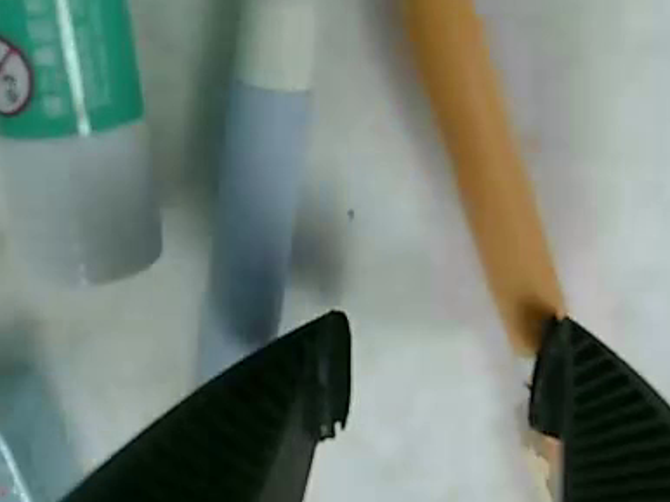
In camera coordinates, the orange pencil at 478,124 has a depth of 5.3 inches.
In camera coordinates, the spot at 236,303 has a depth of 5.8 inches.
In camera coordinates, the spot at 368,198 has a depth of 5.7 inches.
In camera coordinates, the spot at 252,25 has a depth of 5.0 inches.
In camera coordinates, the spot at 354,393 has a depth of 6.4 inches.
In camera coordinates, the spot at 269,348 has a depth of 4.9 inches.
